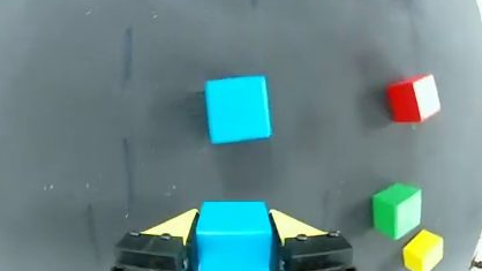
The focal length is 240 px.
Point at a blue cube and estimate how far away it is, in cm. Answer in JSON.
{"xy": [239, 117], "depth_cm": 11.8}
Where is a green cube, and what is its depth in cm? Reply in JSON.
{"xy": [398, 205], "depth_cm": 13.2}
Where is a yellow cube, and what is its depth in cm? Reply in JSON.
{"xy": [423, 251], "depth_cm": 14.3}
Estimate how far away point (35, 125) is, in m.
0.130
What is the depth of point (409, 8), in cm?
17.0
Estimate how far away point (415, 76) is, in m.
0.154
